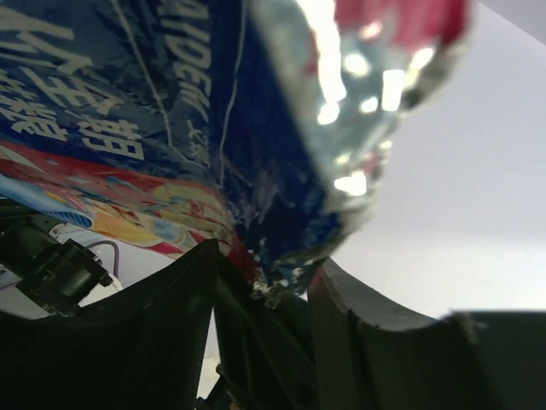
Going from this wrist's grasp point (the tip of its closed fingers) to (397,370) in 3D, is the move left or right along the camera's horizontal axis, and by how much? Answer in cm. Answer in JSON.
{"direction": "right", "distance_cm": 2.3}

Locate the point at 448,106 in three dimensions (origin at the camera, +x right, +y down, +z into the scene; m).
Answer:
(0.362, -0.210, 0.680)

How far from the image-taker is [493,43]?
0.67m

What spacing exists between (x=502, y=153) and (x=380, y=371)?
774 mm

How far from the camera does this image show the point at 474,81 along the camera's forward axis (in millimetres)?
674

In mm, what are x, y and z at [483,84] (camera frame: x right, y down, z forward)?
(430, -253, 672)

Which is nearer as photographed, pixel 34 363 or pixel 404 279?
pixel 34 363

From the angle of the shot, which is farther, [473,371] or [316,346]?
[316,346]

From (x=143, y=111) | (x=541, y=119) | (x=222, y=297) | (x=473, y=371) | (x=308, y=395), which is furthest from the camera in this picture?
(x=541, y=119)

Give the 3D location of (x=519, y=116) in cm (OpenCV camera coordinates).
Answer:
(50.0, -18.6, 66.7)

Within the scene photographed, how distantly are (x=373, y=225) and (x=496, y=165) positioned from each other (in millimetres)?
276

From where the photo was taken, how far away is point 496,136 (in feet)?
2.20

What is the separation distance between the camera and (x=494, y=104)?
67.1 centimetres

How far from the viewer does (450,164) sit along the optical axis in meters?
0.68

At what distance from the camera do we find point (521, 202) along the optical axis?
26.14 inches

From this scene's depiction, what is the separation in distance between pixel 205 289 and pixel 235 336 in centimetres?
5.2

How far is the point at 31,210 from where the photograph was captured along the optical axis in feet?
1.46

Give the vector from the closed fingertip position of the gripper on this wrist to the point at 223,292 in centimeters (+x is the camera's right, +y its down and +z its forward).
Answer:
(-1.7, 2.2, 0.9)

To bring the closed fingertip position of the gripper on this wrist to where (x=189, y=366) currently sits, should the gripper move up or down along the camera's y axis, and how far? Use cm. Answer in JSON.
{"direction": "down", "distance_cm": 3.3}

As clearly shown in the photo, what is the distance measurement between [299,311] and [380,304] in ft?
0.28

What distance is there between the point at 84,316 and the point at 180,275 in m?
0.04

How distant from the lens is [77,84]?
95mm

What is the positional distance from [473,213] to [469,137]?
0.15 meters

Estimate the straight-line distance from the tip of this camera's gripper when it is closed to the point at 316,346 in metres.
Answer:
0.05

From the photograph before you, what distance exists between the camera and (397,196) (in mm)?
683

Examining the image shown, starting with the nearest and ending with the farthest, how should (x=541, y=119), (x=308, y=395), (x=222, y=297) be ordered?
(x=308, y=395) → (x=222, y=297) → (x=541, y=119)
